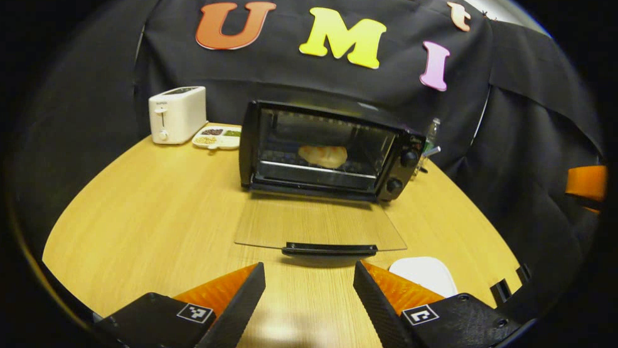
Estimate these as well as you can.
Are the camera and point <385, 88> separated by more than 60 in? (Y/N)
N
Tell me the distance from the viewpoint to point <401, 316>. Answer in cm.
6 cm
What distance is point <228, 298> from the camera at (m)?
0.09 m
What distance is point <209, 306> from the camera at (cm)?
7 cm
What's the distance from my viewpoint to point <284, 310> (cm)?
18 cm
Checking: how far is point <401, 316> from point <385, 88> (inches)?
33 in
